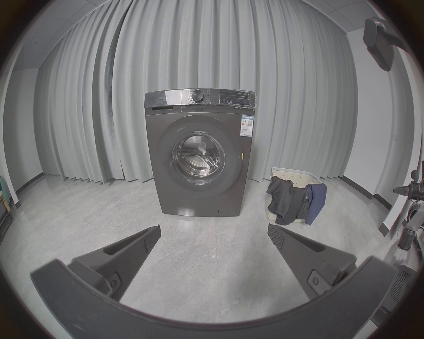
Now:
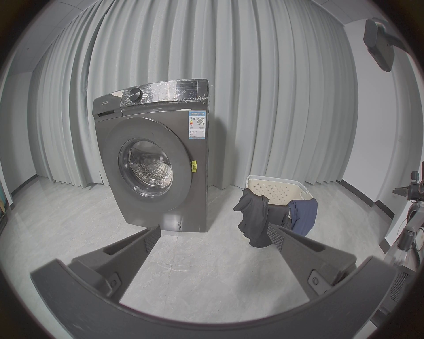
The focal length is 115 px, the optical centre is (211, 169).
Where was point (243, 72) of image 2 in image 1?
[262, 80]
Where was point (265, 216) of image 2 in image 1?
[291, 195]
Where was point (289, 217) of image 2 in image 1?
[306, 198]
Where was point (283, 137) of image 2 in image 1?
[294, 137]
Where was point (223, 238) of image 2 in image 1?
[253, 220]
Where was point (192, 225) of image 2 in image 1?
[230, 209]
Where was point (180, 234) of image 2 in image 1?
[216, 219]
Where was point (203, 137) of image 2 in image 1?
[250, 135]
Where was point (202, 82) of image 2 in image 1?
[251, 94]
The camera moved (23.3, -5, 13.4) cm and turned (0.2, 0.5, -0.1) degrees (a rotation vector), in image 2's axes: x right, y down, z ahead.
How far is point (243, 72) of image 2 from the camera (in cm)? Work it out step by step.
Same point in image 1: (262, 80)
Lens distortion: too large to triangulate
Depth by eye ≈ 80.1 cm
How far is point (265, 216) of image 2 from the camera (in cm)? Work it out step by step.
Same point in image 1: (291, 195)
Lens distortion: too large to triangulate
Depth by eye ≈ 47.5 cm
